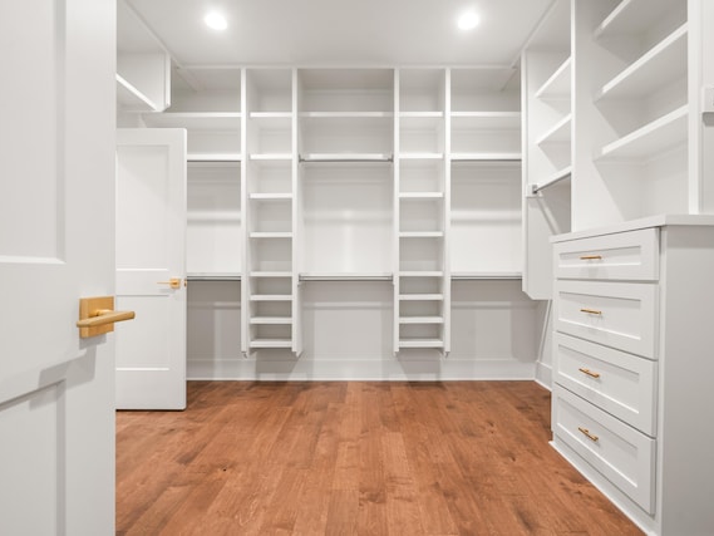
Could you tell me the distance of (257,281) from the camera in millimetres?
3582

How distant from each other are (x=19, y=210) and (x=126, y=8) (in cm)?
267

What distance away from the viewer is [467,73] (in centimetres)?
348

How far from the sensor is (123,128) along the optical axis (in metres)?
2.84

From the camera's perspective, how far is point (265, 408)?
2894 mm

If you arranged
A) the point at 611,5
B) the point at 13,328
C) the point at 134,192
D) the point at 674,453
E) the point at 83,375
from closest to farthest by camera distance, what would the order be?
the point at 13,328
the point at 83,375
the point at 674,453
the point at 611,5
the point at 134,192

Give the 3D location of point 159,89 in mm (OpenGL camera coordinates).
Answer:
(-1485, 1341, -3077)

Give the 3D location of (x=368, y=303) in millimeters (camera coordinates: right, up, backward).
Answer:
(99, -315, -3712)

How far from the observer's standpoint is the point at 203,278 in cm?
342

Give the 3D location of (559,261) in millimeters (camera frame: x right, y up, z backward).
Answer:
(1057, 33, -2191)

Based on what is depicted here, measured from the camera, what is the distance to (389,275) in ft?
11.0

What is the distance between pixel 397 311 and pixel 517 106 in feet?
7.27

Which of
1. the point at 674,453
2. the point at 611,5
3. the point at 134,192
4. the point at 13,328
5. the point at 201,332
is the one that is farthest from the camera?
the point at 201,332

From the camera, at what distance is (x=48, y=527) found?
66 cm

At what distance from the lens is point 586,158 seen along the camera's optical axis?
7.51 ft

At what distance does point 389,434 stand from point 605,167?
1.94 metres

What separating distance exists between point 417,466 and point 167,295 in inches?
77.5

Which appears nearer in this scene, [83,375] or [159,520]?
[83,375]

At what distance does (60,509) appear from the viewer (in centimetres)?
69

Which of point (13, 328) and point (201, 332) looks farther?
point (201, 332)

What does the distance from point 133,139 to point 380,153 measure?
1.95 meters

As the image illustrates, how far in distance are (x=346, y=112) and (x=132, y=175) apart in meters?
1.77

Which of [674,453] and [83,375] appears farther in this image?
[674,453]
